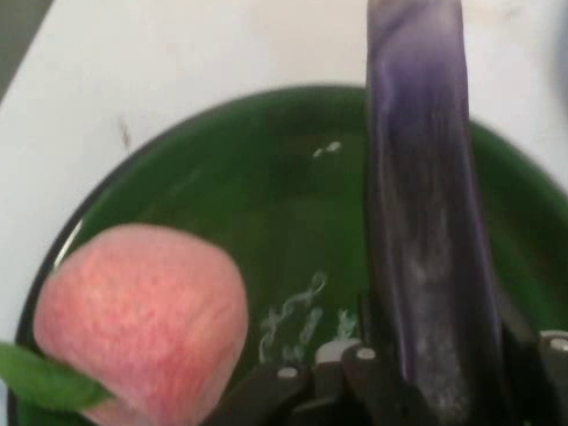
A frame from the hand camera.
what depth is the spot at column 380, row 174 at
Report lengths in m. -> 0.182 m
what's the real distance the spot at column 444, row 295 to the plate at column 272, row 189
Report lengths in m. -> 0.149 m
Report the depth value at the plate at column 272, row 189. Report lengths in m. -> 0.305 m
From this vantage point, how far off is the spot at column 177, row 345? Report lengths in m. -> 0.225 m
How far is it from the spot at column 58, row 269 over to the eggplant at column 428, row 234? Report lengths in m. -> 0.129 m
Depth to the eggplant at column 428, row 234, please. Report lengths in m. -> 0.172 m
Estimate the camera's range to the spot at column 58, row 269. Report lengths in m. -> 0.238 m
